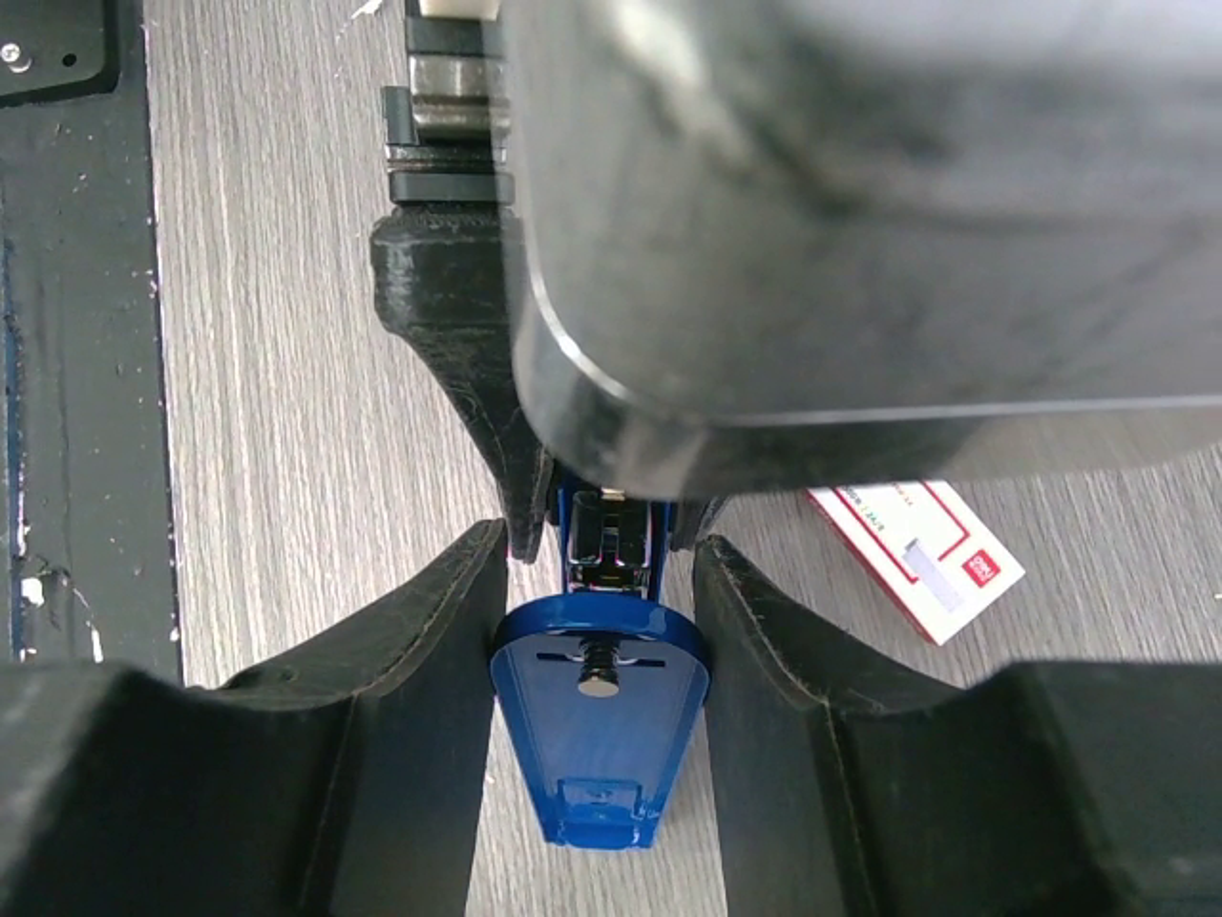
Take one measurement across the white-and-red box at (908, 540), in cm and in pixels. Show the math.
Real span ≈ 3.8 cm
Edge pixels: (872, 571), (959, 499)
Apparent span = √((959 - 872)² + (571 - 499)²) = 113 px
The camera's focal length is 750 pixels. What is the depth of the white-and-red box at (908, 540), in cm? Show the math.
Distance = focal length × real span / apparent span = 750 × 3.8 / 113 = 25.2 cm
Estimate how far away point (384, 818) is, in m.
0.074
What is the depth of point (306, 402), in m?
0.284
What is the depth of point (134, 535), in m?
0.279
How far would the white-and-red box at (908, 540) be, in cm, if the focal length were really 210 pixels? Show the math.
Distance = focal length × real span / apparent span = 210 × 3.8 / 113 = 7.1 cm
